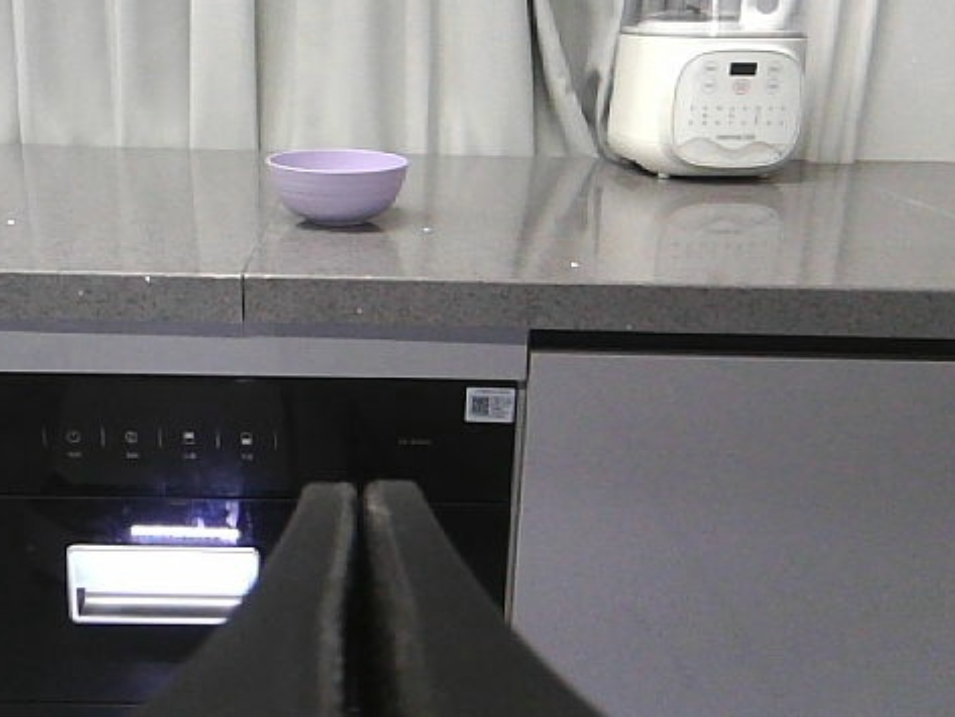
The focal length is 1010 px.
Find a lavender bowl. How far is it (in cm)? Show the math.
Position in the image: (334, 186)
Edges: (277, 187), (398, 187)
Apparent size = 398 − 277 = 121 px
Actual size ≈ 11.1 cm
Depth = focal length × actual size ÷ apparent size = 1010 × 11.1 ÷ 121 = 92.7 cm
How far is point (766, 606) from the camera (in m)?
0.878
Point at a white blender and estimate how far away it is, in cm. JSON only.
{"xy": [707, 95], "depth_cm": 115.9}
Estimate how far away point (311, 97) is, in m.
1.392
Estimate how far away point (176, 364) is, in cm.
81.7
